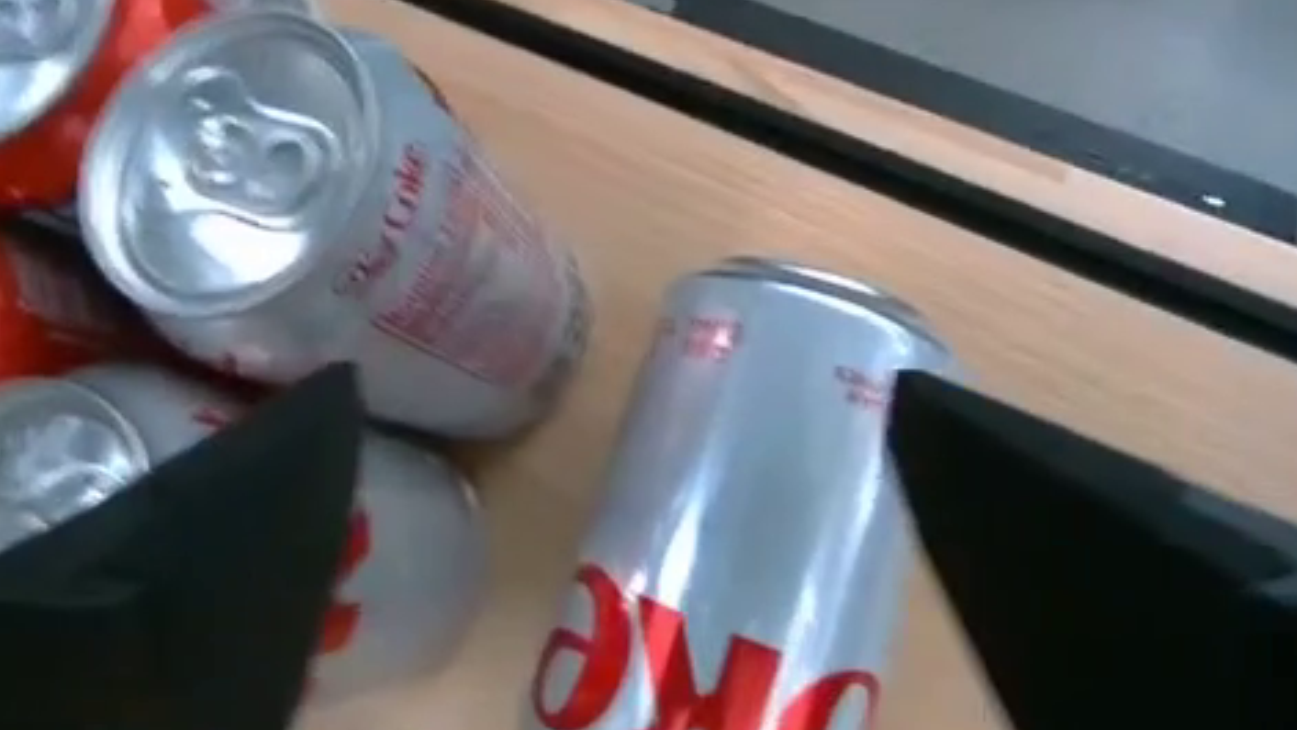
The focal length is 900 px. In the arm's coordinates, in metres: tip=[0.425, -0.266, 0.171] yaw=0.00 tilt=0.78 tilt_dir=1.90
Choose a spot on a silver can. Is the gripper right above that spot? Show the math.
Silver can: pixel (731, 610)
Where the gripper would land: (725, 469)
Error right in the picture ≈ 0.000 m
Error up in the picture ≈ -0.024 m
Picture right, in the arm's axes = (cos(yaw), sin(yaw)) = (cos(0.00), sin(0.00)) = (1.000, 0.000)
Picture up, in the arm's axes = (-sin(yaw), cos(yaw)) = (0.000, 1.000)
Move = error right × picture right + error up × picture up = 0.000 × (1.000, 0.000) + (-0.024) × (0.000, 1.000) = (0.000, -0.024) m
New position = tip + move = (0.425, -0.266) + (0.000, -0.024) = (0.425, -0.290) m
Distance to move = √(0.000² + (-0.024)²) = 0.024 m
Lined up (within 0.02 m)? 0.024 ≥ 0.02, so no
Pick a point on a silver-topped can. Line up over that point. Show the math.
Silver-topped can: pixel (309, 230)
Where the gripper would land: (725, 469)
Error right in the picture ≈ -0.053 m
Error up in the picture ≈ 0.031 m
Picture right, in the arm's axes = (cos(yaw), sin(yaw)) = (cos(0.00), sin(0.00)) = (1.000, 0.000)
Picture up, in the arm's axes = (-sin(yaw), cos(yaw)) = (0.000, 1.000)
Move = error right × picture right + error up × picture up = -0.053 × (1.000, 0.000) + 0.031 × (0.000, 1.000) = (-0.053, 0.031) m
New position = tip + move = (0.425, -0.266) + (-0.053, 0.031) = (0.372, -0.235) m
Distance to move = √((-0.053)² + 0.031²) = 0.061 m
Lined up already (within 0.02 m)? 0.061 ≥ 0.02, so no
